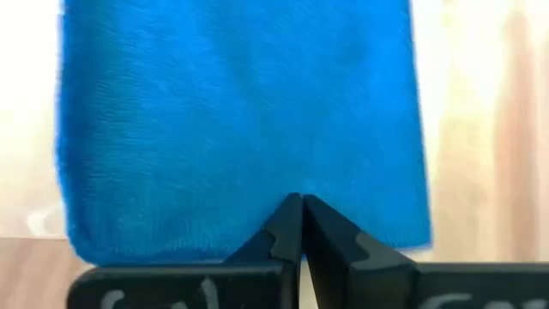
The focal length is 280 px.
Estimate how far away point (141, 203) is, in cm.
9.3
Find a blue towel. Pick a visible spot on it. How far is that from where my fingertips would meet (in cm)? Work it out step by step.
Where the fingertips would meet: at (302, 205), depth ~ 11.0 cm
Blue towel: at (238, 99), depth ~ 10.7 cm
Forward = object depth - fingertip depth = 10.7 - 11.0 = -0.3 cm
Right of the fingertips ~ -2.5 cm
Down from the fingertips ~ -4.1 cm
Straight-line distance = sqrt(forward**2 + right**2 + down**2) = sqrt((-0.3)**2 + (-2.5)**2 + (-4.1)**2) = 4.8 cm
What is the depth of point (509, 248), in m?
0.15
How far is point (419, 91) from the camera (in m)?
0.14
